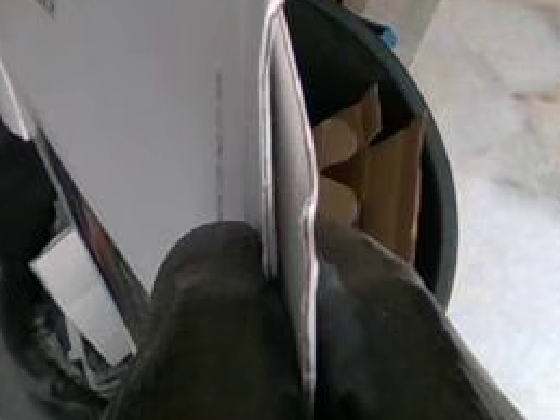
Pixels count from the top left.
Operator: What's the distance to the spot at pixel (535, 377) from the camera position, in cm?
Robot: Approximately 73.7 centimeters.
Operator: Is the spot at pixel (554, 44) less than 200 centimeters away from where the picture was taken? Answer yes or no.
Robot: yes
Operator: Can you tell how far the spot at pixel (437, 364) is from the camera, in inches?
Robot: 2.7 inches or so.
